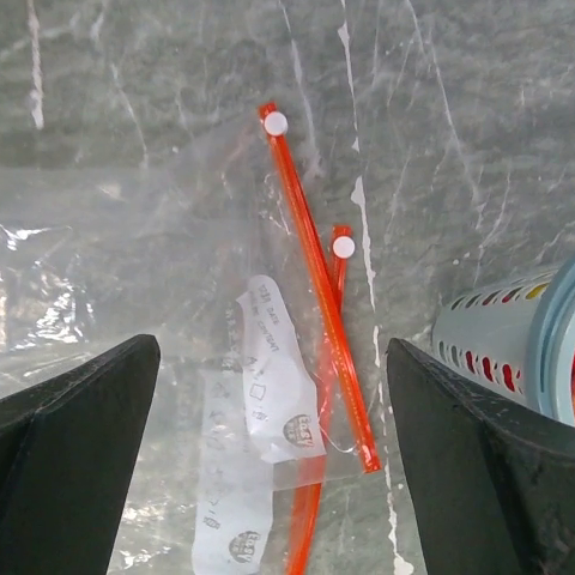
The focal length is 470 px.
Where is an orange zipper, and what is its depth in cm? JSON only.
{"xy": [289, 179], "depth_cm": 34.0}
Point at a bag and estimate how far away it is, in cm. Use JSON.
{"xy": [40, 268], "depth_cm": 32.3}
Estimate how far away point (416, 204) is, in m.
0.36
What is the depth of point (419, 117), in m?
0.36
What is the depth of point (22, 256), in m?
0.32
